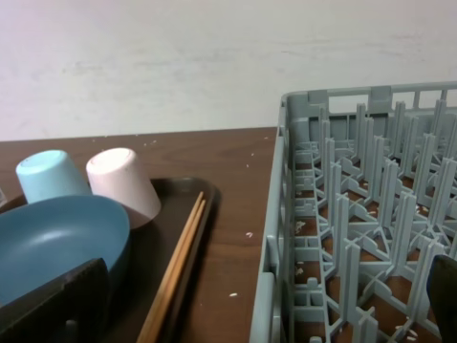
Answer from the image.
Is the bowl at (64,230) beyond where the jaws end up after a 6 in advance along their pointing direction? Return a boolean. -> true
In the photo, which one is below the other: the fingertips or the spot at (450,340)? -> the spot at (450,340)
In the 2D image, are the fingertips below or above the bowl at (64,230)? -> below
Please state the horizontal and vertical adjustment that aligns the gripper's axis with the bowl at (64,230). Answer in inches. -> 9.6 in to the left; 5.6 in down
